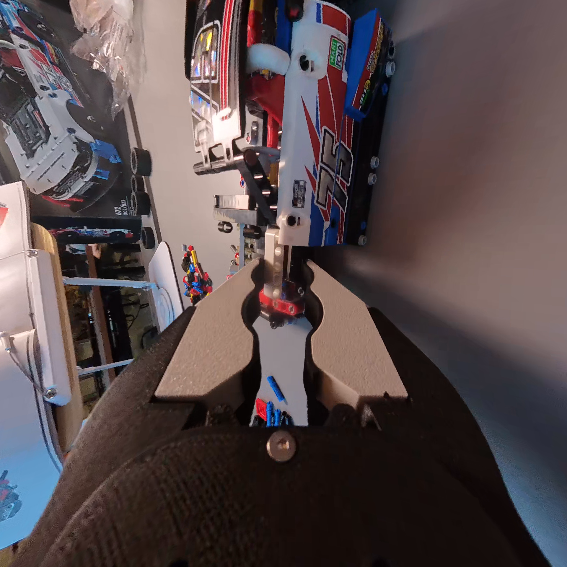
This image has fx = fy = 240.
> Now determine: the surface at (262, 273) or the surface at (42, 126), which is farther from the camera?
surface at (42, 126)
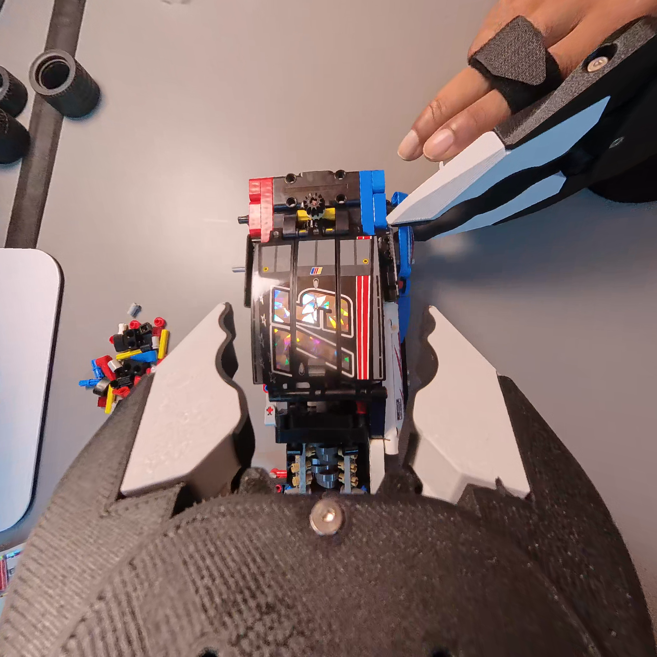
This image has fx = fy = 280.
> Now determine: the surface at (616, 28) or the surface at (125, 126), which is farther from the camera?
surface at (125, 126)
